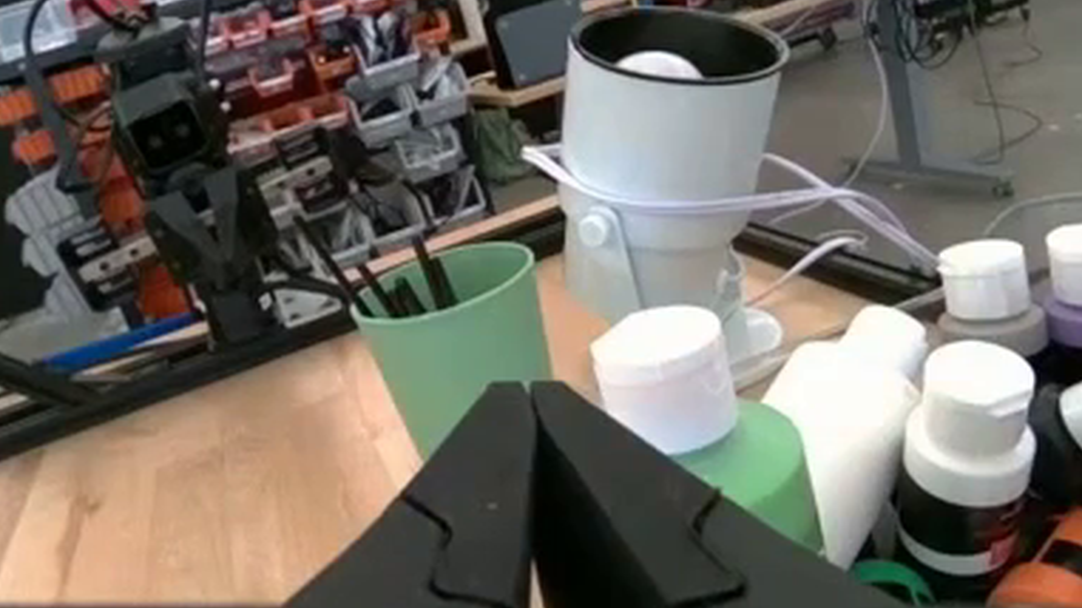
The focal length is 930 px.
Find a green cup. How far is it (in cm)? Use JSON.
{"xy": [458, 350], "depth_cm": 38.9}
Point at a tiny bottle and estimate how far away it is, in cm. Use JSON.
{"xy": [969, 444], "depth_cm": 26.7}
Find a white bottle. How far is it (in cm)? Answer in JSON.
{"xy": [842, 387], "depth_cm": 30.2}
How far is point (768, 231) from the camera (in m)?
0.639
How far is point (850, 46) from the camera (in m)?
5.041
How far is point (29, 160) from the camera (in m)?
2.506
